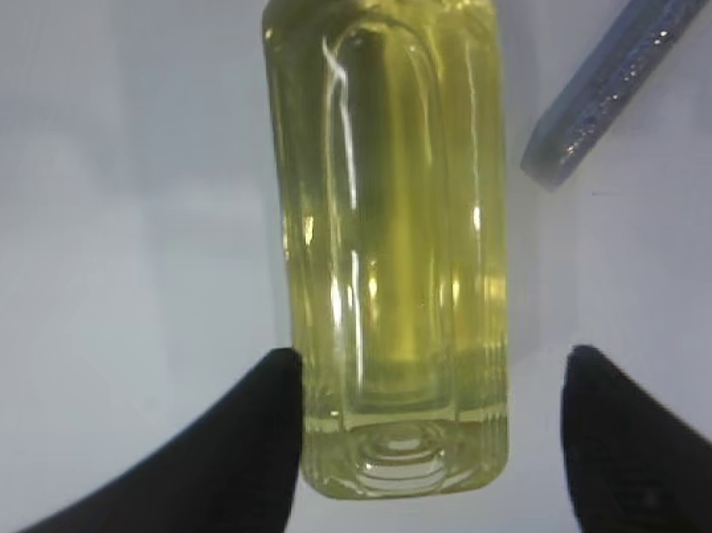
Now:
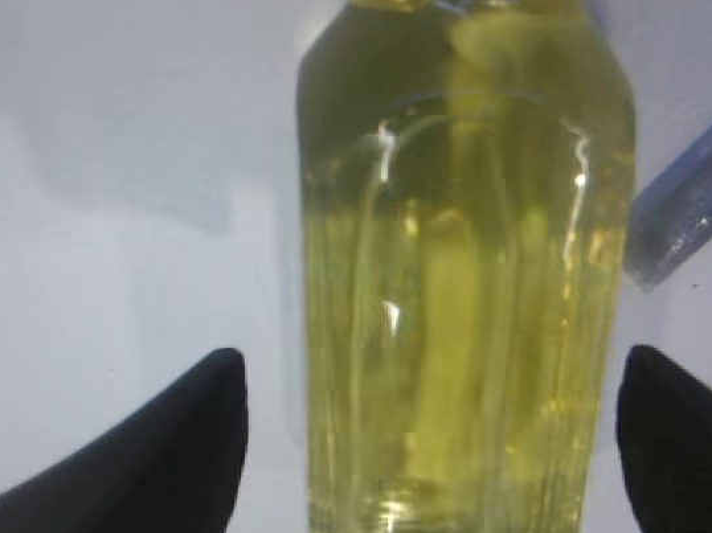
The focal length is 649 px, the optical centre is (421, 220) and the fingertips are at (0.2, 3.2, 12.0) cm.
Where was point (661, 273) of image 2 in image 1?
[560, 175]
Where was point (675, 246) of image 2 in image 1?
[568, 153]
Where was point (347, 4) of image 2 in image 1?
out of view
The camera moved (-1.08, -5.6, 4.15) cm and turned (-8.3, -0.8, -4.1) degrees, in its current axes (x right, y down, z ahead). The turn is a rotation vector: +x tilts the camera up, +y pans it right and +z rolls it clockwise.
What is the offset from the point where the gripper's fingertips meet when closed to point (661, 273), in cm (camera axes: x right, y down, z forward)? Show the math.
Match in image 1: (560, 175)
Lens distortion: small
Without the rotation = (560, 175) rotated by (8.3, 0.8, 4.1) degrees = (579, 89)
Disparity in y = 89 - 273 = -184 px
Pixels from centre = 89 - 220 = -131 px
Depth = (focal length * move down - pixels from centre * move ahead) / disparity = (649 * (-5.6) - (-131) * 4.15) / (-184) = (-3634.4 - (-543.65)) / (-184) = -3090.75 / (-184) = 16.8 cm
Right of the camera = (x - centre x) * depth / focal length = (661 - 421) * 16.8 / 649 = 6.2 cm
Down from the camera = (y - centre y) * depth / focal length = (273 - 220) * 16.8 / 649 = 1.4 cm
From the fingertips = (right, down, depth) - fingertips = (6.2, 1.4, 16.8) - (0.2, 3.2, 12.0) = (6.0, -1.8, 4.8) cm
Is that point where the fingertips would close? no
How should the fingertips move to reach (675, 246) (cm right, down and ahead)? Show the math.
Match in image 1: (568, 153)
Lens distortion: small
Without the rotation = (568, 153) rotated by (8.3, 0.8, 4.1) degrees = (589, 67)
Disparity in y = 67 - 246 = -179 px
Pixels from centre = 67 - 220 = -153 px
Depth = (focal length * move down - pixels from centre * move ahead) / disparity = (649 * (-5.6) - (-153) * 4.15) / (-179) = (-3634.4 - (-634.95)) / (-179) = -2999.45 / (-179) = 16.8 cm
Right of the camera = (x - centre x) * depth / focal length = (675 - 421) * 16.8 / 649 = 6.6 cm
Down from the camera = (y - centre y) * depth / focal length = (246 - 220) * 16.8 / 649 = 0.7 cm
From the fingertips = (right, down, depth) - fingertips = (6.6, 0.7, 16.8) - (0.2, 3.2, 12.0) = (6.4, -2.5, 4.8) cm
Is that point where the fingertips would close? no
